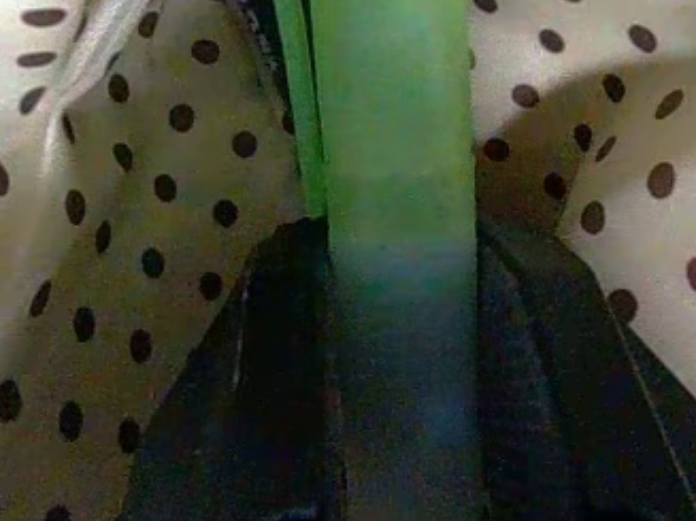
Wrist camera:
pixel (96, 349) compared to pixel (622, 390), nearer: pixel (622, 390)
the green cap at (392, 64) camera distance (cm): 8
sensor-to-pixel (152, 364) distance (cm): 11
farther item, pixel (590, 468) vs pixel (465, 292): pixel (465, 292)
